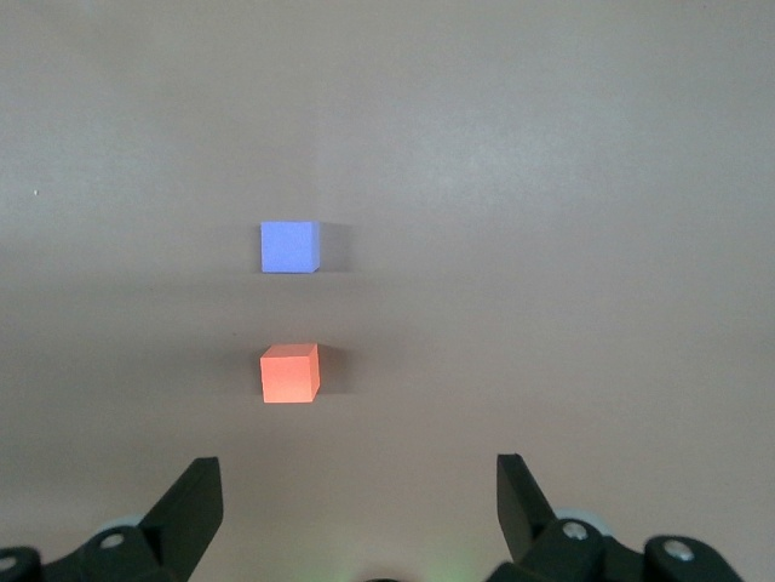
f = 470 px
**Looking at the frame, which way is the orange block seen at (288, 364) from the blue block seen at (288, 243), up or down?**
down

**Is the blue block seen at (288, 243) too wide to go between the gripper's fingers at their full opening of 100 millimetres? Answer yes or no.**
no

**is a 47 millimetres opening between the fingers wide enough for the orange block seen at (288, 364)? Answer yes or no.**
no

